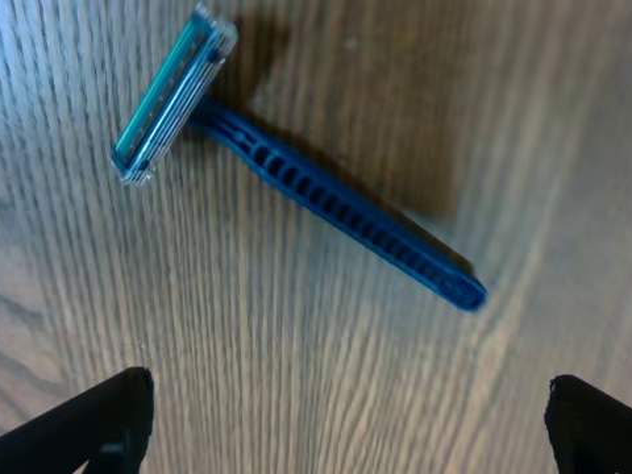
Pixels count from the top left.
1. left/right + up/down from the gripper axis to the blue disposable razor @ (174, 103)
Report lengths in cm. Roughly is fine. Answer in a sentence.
The in-plane displacement from the gripper axis to the blue disposable razor @ (174, 103) amounts to 4 centimeters left and 6 centimeters up.
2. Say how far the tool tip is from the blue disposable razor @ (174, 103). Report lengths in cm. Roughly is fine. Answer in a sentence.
The straight-line distance between the gripper tips and the blue disposable razor is 7 centimeters.
